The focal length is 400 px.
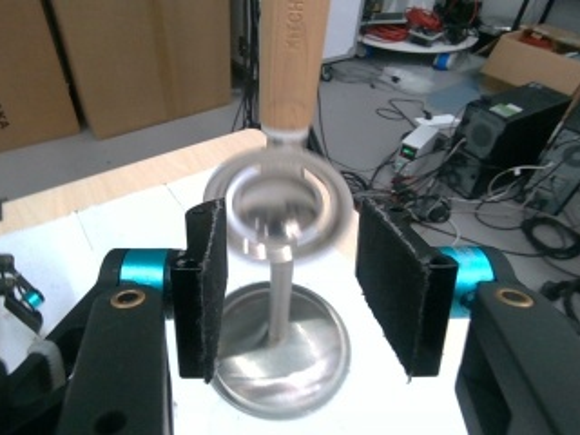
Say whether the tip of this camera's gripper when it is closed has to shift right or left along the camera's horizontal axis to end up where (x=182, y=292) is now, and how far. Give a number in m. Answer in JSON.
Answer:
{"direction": "left", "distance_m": 0.019}

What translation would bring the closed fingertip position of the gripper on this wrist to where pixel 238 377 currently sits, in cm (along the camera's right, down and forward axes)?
(-4.6, 14.1, 24.5)

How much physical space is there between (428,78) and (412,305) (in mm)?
2801

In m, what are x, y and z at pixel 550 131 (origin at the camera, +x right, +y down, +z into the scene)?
(1.000, -0.334, 1.615)

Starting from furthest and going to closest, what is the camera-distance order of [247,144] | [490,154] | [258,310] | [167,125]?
[167,125]
[490,154]
[247,144]
[258,310]

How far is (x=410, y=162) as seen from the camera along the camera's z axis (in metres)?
1.668

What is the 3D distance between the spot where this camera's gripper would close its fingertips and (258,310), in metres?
0.313

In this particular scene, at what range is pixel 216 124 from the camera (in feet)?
6.648

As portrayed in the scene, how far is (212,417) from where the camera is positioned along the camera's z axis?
1.094 feet

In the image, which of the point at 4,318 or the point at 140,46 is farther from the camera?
the point at 140,46

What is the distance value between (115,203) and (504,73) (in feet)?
8.142

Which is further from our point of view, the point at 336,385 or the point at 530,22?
the point at 530,22

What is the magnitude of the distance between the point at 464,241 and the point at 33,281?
1412mm

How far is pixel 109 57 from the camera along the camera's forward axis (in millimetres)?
1625

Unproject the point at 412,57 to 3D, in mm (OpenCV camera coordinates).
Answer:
(856, -1135, 2864)

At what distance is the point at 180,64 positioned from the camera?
1.857 metres

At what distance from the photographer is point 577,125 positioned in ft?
4.773

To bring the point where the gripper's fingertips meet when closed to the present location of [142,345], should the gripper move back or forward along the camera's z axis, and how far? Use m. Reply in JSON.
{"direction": "back", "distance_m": 0.057}

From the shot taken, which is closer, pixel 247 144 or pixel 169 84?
pixel 247 144

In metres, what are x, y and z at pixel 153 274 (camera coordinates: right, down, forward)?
(-0.027, 0.011, 0.074)

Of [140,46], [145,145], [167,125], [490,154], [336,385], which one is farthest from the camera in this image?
[167,125]

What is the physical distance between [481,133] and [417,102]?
90.2cm

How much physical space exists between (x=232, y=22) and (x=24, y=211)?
1946 millimetres

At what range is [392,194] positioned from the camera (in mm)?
1624

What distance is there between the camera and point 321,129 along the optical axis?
204.5 centimetres

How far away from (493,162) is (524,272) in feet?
1.392

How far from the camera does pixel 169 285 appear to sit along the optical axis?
0.244 feet
